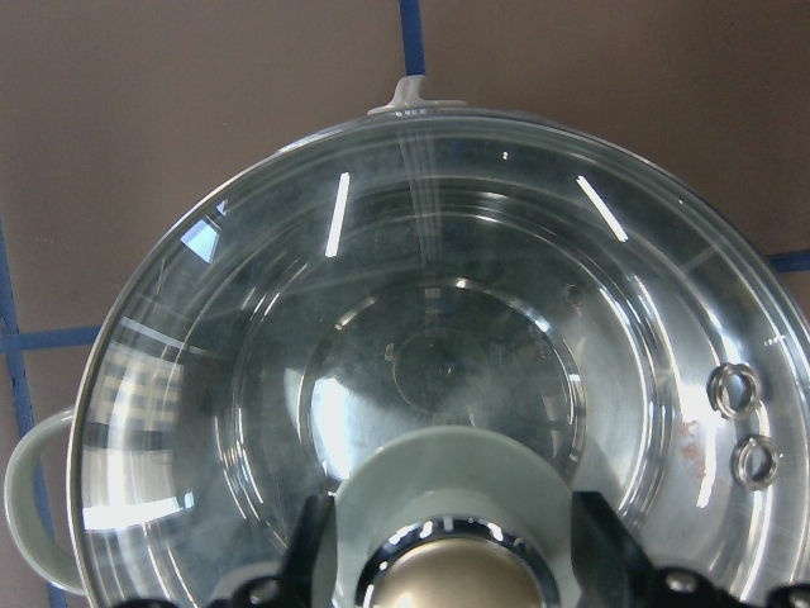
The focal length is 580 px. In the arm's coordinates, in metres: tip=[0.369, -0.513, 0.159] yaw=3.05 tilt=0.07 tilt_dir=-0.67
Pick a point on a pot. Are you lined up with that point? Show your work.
Pot: pixel (425, 266)
Spot straight below the gripper: (452, 520)
Error right in the image ≈ -0.010 m
Error up in the image ≈ 0.070 m
Image right, in the arm's axes = (cos(yaw), sin(yaw)) = (cos(3.05), sin(3.05)) = (-0.996, 0.091)
Image up, in the arm's axes = (-sin(yaw), cos(yaw)) = (-0.091, -0.996)
Move = error right · image right + error up · image up = -0.010 · (-0.996, 0.091) + 0.070 · (-0.091, -0.996) = (0.004, -0.071) m
New position = tip + move = (0.369, -0.513) + (0.004, -0.071) = (0.373, -0.584) m
Distance to move = √(0.004² + (-0.071)²) = 0.071 m
Lined up (within 0.02 m)? 0.071 ≥ 0.02, so no
